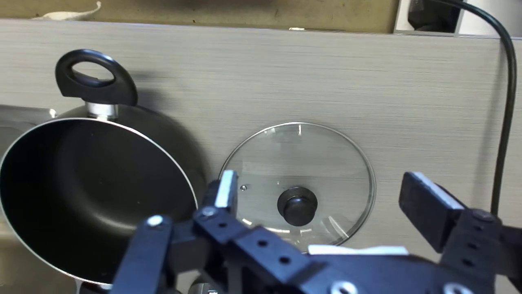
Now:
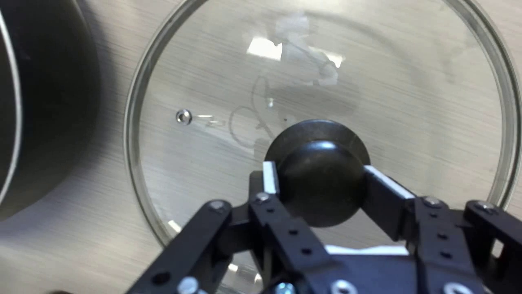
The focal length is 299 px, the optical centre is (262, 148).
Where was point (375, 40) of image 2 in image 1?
[345, 97]
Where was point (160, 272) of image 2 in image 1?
on the gripper
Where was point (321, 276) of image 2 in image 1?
on the gripper
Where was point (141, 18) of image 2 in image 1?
[213, 122]
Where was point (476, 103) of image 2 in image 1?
[411, 112]
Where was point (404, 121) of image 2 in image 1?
[374, 133]
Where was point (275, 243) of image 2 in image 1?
on the gripper
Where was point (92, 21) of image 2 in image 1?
[186, 131]
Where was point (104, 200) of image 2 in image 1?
hidden
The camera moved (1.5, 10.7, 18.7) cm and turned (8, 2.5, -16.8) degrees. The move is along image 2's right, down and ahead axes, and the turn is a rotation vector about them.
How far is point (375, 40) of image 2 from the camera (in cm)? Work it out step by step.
Same point in image 1: (345, 97)
Lens distortion: small
With the camera's turn undone = (345, 97) rotated by (-8, -2.5, 16.8) degrees = (336, 163)
Parallax in y = 163 − 40 = 123 px
Pixels from centre = 163 − 148 = 15 px
Depth = (focal length × move down − pixels from centre × move ahead) / parallax = (299 × 10.7 − 15 × 18.7) / 123 = (3199.3 − 280.5) / 123 = 2918.8 / 123 = 23.7 cm
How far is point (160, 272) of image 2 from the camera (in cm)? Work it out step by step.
Same point in image 1: it moves with the camera, so can't triangulate
Estimated depth ≈ 8.5 cm
